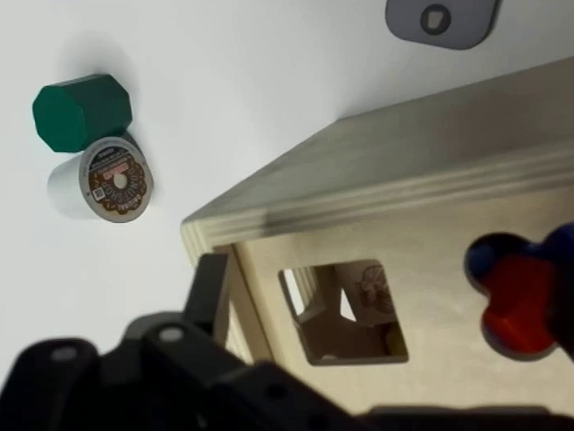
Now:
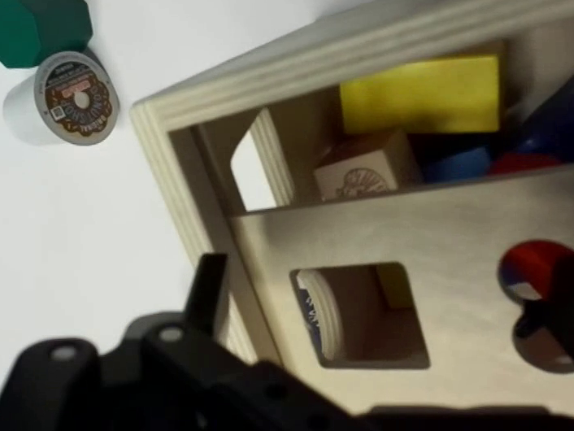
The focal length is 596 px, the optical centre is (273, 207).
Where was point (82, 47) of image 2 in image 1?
[122, 132]
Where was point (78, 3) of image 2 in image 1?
[121, 94]
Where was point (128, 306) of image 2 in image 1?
hidden
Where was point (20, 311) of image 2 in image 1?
hidden
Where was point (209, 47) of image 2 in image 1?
[239, 138]
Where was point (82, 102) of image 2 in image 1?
[120, 183]
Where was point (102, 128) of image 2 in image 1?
[137, 206]
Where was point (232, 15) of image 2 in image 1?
[261, 111]
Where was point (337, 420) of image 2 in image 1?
on the gripper
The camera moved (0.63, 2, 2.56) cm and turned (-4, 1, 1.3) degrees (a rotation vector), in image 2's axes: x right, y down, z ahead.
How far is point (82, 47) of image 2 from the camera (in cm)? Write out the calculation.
Same point in image 1: (122, 132)
Lens distortion: small
Corrected for the turn = (122, 132) rotated by (4, -1, -1.3) degrees = (107, 92)
Shift in y = 92 - 47 = 45 px
Pixels from centre = 92 - 207 = -115 px
Depth = (focal length · move down - pixels from centre · move ahead) / shift = (596 · 2 - (-115) · 2.56) / 45 = (1192 - (-294.4)) / 45 = 1486.4 / 45 = 33.0 cm
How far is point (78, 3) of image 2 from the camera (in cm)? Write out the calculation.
Same point in image 1: (121, 94)
Lens distortion: small
Corrected for the turn = (121, 94) rotated by (4, -1, -1.3) degrees = (104, 53)
Shift in y = 53 - 3 = 50 px
Pixels from centre = 53 - 207 = -154 px
Depth = (focal length · move down - pixels from centre · move ahead) / shift = (596 · 2 - (-154) · 2.56) / 50 = (1192 - (-394.24)) / 50 = 1586.24 / 50 = 31.7 cm
